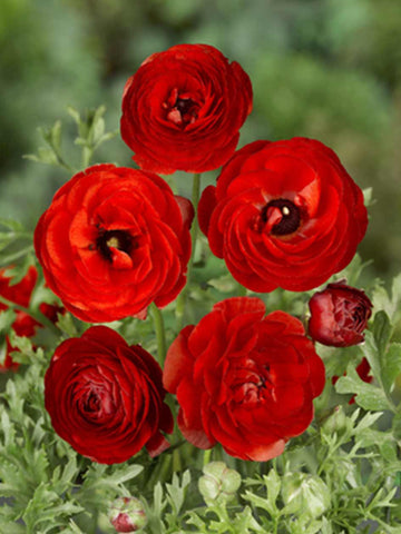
Operator: For this image, determine the depth of the thin stalk at column 191, row 261.
Robot: 0.686 meters
Operator: What depth would a depth sensor at the camera report for the flower bud at column 339, row 315?
Robot: 0.615 meters
Operator: I'd like to know the distance between the red ranunculus flower at column 284, row 216 and the flower bud at column 339, row 315.
Robot: 0.065 meters
